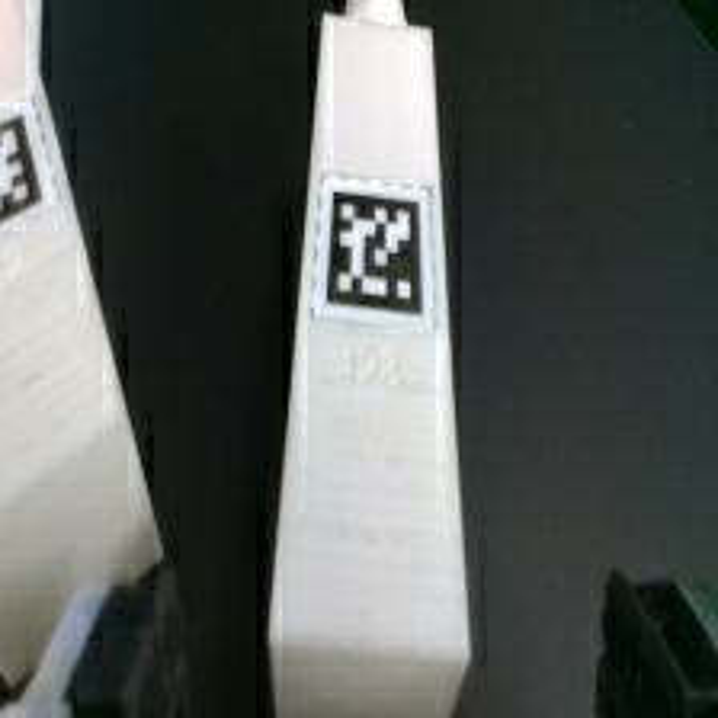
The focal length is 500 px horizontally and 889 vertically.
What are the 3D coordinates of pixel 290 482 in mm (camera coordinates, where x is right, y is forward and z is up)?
(-12, 83, -12)

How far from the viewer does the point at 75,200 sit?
0.489 ft

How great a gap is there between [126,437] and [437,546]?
5.5cm

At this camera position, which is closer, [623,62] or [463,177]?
[463,177]

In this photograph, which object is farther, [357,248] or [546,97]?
[546,97]

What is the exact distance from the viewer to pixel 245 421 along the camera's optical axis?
0.124 meters

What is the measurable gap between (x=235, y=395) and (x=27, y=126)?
57 millimetres

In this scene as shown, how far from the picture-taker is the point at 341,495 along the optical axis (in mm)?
83

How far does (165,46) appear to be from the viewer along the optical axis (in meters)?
0.181

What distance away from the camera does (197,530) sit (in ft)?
0.369

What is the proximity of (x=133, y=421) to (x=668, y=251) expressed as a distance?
0.157 metres

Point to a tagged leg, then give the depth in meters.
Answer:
[379, 434], 0.088 meters

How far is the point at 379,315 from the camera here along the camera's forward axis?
0.324ft

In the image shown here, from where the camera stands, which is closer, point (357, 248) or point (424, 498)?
point (424, 498)

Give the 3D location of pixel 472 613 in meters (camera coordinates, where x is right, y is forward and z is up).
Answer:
(0.023, 0.109, -0.032)

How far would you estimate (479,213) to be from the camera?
159 mm

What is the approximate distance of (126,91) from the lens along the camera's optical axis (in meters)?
0.170

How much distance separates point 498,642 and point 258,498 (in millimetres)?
56
